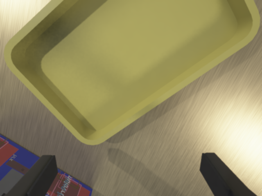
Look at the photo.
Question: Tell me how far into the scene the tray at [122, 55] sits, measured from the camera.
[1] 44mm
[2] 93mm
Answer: 2

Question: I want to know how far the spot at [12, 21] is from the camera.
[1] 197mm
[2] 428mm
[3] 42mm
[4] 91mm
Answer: 4

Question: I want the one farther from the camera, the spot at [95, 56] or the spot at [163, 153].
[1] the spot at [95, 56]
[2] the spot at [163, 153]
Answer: 2

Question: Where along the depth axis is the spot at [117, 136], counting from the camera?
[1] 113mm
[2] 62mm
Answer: 1

